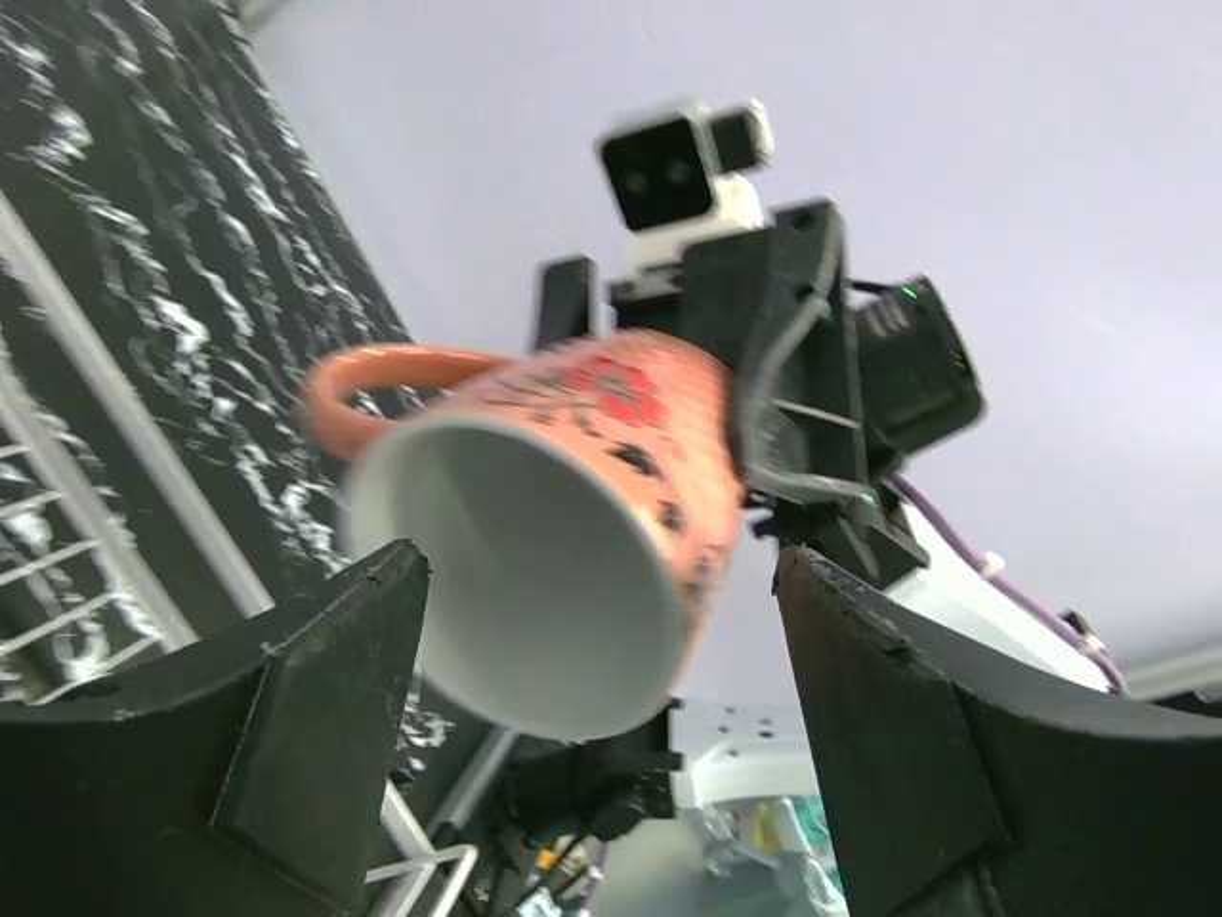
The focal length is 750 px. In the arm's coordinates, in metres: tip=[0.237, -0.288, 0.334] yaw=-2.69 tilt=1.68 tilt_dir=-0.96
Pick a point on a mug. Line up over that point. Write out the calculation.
Mug: pixel (566, 491)
Spot straight below the gripper: (604, 562)
Offset right in the image ≈ -0.012 m
Offset up in the image ≈ 0.011 m
Image right, in the arm's axes = (cos(yaw), sin(yaw)) = (cos(-2.69), sin(-2.69)) = (-0.900, -0.436)
Image up, in the arm's axes = (-sin(yaw), cos(yaw)) = (0.436, -0.900)
Move = offset right × image right + offset up × image up = -0.012 × (-0.900, -0.436) + 0.011 × (0.436, -0.900) = (0.016, -0.005) m
Goal = tip + move = (0.237, -0.288) + (0.016, -0.005) = (0.253, -0.293) m
Length of the move = √(0.016² + (-0.005)²) = 0.017 m
Lined up to begin with (within 0.02 m)? 0.017 < 0.02, so yes
